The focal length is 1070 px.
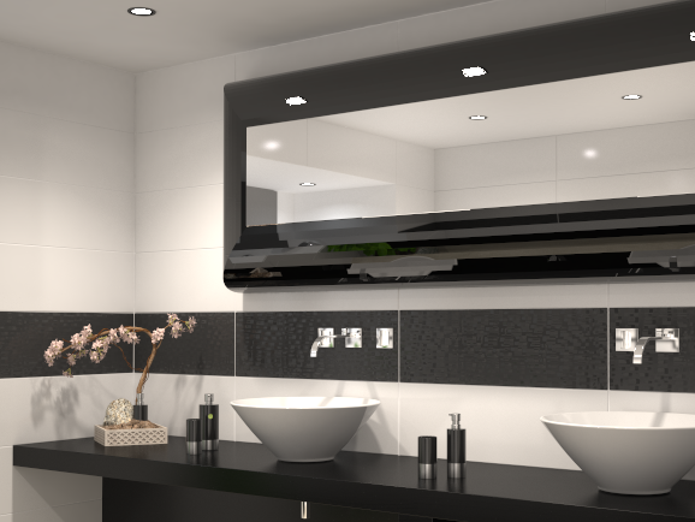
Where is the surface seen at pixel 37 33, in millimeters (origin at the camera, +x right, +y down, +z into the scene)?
(-1252, -920, 4385)

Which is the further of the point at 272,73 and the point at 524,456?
the point at 272,73

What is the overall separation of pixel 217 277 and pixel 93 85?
1048 millimetres

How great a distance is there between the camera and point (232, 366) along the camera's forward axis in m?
4.61

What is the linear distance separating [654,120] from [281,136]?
58.9 inches

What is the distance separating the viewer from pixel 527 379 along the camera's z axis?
3.75 metres

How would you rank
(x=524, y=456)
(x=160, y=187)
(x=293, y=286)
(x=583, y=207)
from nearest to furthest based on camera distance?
(x=583, y=207) → (x=524, y=456) → (x=293, y=286) → (x=160, y=187)

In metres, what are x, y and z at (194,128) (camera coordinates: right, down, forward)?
(-0.69, -0.59, 4.82)

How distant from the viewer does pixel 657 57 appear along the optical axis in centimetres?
326

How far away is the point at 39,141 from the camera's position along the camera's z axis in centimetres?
462

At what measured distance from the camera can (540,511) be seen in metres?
2.97

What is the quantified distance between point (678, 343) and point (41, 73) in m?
2.89

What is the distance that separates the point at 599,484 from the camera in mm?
3123

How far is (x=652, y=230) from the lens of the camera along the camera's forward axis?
10.7ft

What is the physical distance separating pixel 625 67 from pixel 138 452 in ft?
7.60

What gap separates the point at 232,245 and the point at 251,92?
62cm

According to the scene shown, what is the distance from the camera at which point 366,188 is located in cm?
389

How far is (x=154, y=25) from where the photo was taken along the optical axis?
168 inches

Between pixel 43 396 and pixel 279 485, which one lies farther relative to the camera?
pixel 43 396

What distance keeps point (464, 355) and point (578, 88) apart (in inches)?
42.3

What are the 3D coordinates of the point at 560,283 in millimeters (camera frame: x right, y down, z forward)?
(729, 76, 3622)

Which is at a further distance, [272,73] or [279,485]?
[272,73]

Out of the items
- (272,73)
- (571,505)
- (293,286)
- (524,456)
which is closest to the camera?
(571,505)
